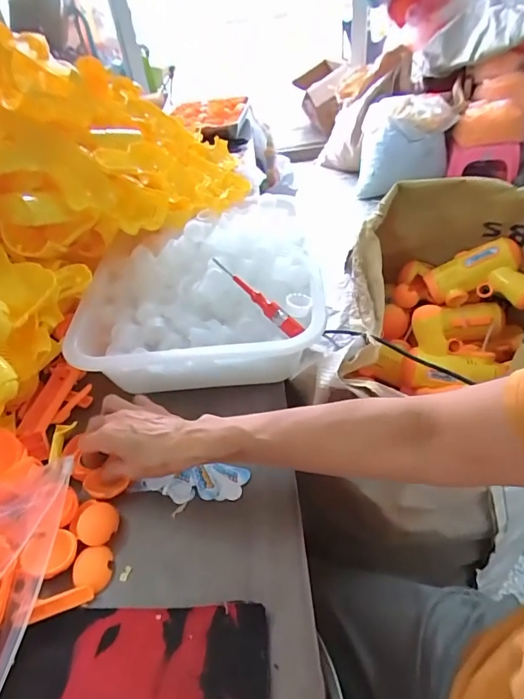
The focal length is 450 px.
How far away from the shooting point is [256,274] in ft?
1.790

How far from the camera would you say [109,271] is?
2.099 ft

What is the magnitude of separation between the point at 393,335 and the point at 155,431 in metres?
0.479

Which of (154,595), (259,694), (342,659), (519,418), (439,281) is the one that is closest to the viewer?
(519,418)

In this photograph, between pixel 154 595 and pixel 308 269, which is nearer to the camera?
pixel 154 595

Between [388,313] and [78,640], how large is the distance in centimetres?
60.8

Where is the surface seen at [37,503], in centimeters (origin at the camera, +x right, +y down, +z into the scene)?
(-20.7, 14.2, 41.2)

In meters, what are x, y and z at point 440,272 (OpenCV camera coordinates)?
(0.290, -0.126, 0.727)

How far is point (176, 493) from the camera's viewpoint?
44.0 centimetres

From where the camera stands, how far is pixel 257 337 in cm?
51.2

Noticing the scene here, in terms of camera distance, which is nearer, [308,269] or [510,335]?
[308,269]

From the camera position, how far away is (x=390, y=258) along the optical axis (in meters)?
0.813

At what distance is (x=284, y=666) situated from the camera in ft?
1.069

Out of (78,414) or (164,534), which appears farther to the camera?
(78,414)

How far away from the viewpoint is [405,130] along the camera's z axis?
2.506 m

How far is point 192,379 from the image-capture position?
1.706ft

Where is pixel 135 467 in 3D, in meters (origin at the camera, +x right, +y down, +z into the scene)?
(-0.115, 0.108, 0.406)

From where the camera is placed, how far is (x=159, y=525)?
0.421 meters

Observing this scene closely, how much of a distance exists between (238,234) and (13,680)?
0.492 meters

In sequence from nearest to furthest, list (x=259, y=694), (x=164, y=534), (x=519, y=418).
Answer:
(x=519, y=418) → (x=259, y=694) → (x=164, y=534)

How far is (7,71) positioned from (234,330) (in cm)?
40.2

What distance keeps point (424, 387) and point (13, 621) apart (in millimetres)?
537

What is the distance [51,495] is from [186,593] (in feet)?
0.520
